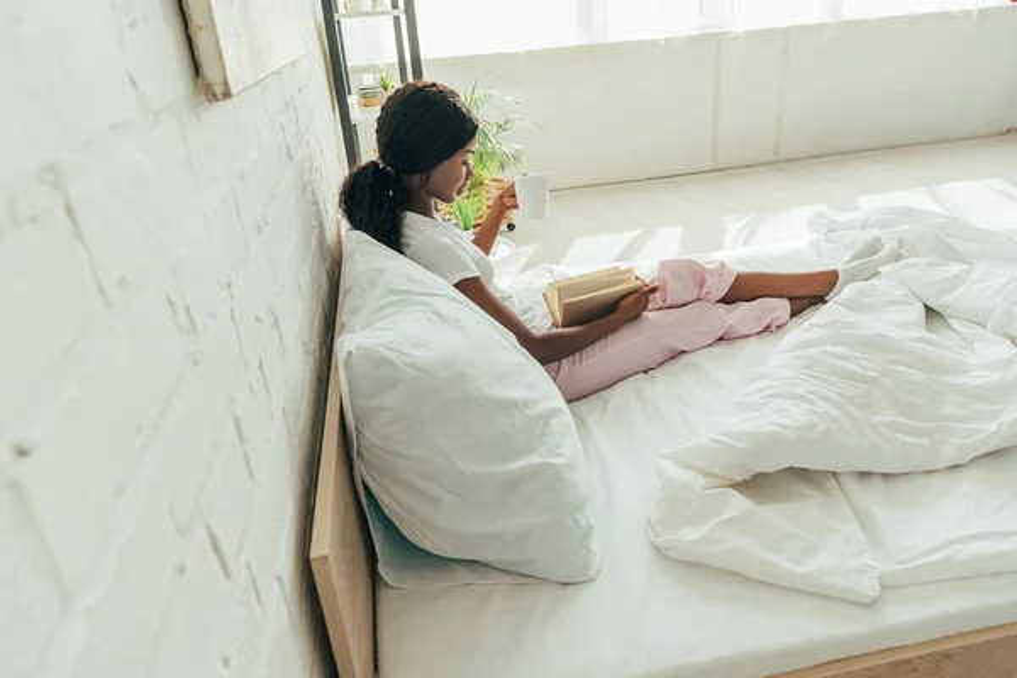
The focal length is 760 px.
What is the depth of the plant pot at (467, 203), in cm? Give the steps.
Endpoints: (438, 210), (512, 210)
Real span ≈ 30.8 cm
Apparent span = 512 - 438 = 74 px
Depth = focal length * real span / apparent span = 760 * 30.8 / 74 = 316.3 cm
